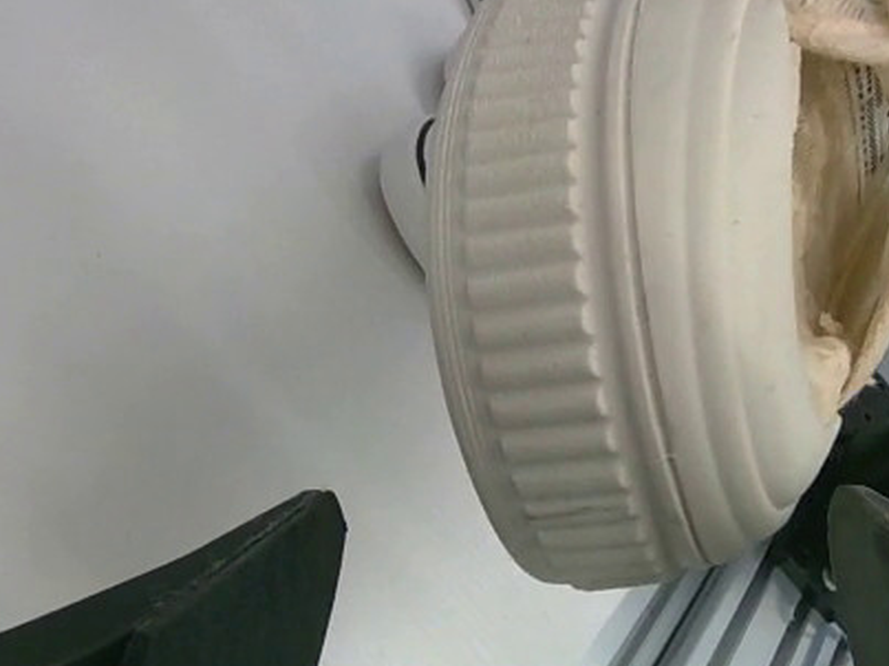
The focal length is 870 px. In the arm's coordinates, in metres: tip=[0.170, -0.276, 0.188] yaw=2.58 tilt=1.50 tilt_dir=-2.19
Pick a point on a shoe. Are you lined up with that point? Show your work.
Shoe: pixel (720, 144)
Spot straight below the gripper: (581, 511)
Gap right in the picture ≈ -0.018 m (measured parallel to the ground, though from here the point appears right of the landing spot)
Gap up in the picture ≈ 0.027 m
Picture right, in the arm's axes = (cos(yaw), sin(yaw)) = (cos(2.58), sin(2.58)) = (-0.846, 0.533)
Picture up, in the arm's axes = (-sin(yaw), cos(yaw)) = (-0.533, -0.846)
Move = gap right × picture right + gap up × picture up = -0.018 × (-0.846, 0.533) + 0.027 × (-0.533, -0.846) = (0.001, -0.032) m
Target = tip + move = (0.170, -0.276) + (0.001, -0.032) = (0.171, -0.308) m
Length of the move = √(0.001² + (-0.032)²) = 0.032 m
Lined up (within 0.02 m)? 0.032 ≥ 0.02, so no
